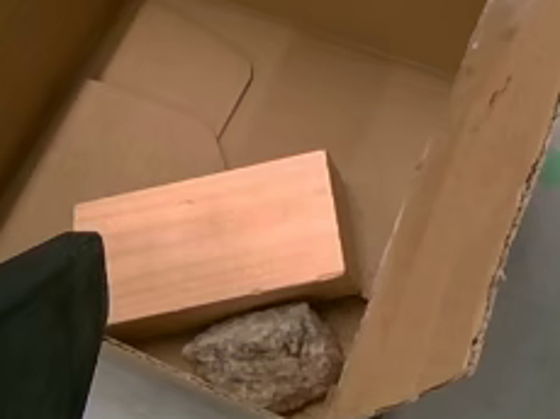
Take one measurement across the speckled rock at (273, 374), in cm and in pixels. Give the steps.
True size ≈ 4.5 cm
Opposite edges: (244, 315), (291, 409)
Size in the image = √((291 - 244)² + (409 - 315)²) = 105 px
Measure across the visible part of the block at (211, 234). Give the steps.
True size ≈ 6.3 cm
Opposite edges: (200, 179), (229, 315)
Size in the image = √((229 - 200)² + (315 - 179)²) = 139 px
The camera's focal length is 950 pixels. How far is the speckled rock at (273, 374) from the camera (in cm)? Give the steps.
Distance = focal length · true size / size in the image = 950 · 4.5 / 105 = 40.7 cm
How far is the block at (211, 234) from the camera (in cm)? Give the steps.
Distance = focal length · true size / size in the image = 950 · 6.3 / 139 = 43.1 cm
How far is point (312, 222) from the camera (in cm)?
42.0
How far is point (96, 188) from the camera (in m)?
0.480
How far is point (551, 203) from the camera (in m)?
0.460
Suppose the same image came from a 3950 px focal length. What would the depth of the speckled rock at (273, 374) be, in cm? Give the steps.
Distance = focal length · true size / size in the image = 3950 · 4.5 / 105 = 169.3 cm
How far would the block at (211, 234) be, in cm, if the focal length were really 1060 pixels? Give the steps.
Distance = focal length · true size / size in the image = 1060 · 6.3 / 139 = 48.0 cm
